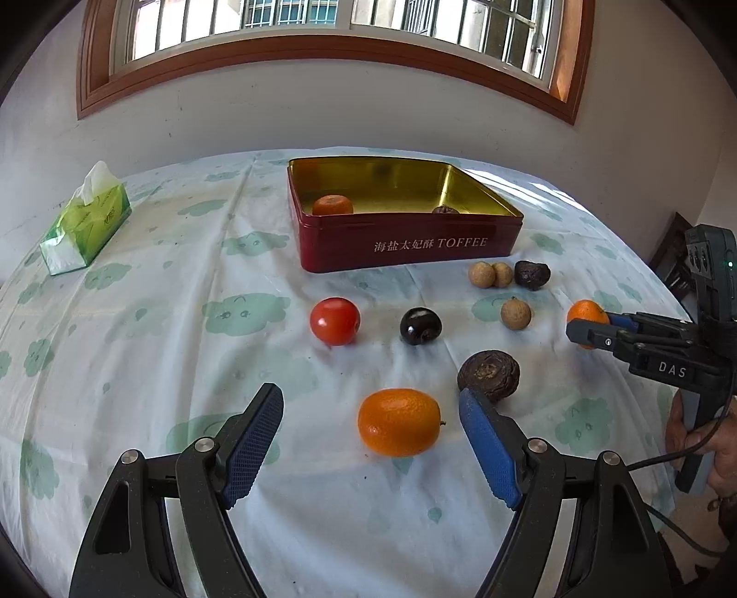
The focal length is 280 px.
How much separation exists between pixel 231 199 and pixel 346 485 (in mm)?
353

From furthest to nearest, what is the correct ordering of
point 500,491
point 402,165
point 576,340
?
point 402,165 > point 576,340 > point 500,491

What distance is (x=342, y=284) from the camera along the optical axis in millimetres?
224

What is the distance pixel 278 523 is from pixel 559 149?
3.698ft

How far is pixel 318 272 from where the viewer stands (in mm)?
232

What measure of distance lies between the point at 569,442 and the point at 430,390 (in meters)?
0.109

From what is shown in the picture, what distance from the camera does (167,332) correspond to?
0.554ft

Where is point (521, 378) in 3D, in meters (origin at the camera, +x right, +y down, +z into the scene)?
(0.108, 0.047, 0.178)

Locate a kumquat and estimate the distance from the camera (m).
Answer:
(399, 422), 0.121 m

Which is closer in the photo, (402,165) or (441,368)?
(441,368)

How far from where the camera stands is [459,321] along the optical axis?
0.211 meters

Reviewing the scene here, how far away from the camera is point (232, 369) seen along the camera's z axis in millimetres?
159

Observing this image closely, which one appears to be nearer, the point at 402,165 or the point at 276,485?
the point at 276,485

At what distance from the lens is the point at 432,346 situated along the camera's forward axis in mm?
190

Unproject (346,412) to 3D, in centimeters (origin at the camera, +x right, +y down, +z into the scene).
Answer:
(-1.3, 5.6, 15.0)

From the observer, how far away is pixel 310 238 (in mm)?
211

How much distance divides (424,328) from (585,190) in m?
1.160

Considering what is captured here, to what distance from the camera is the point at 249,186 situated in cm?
35.4
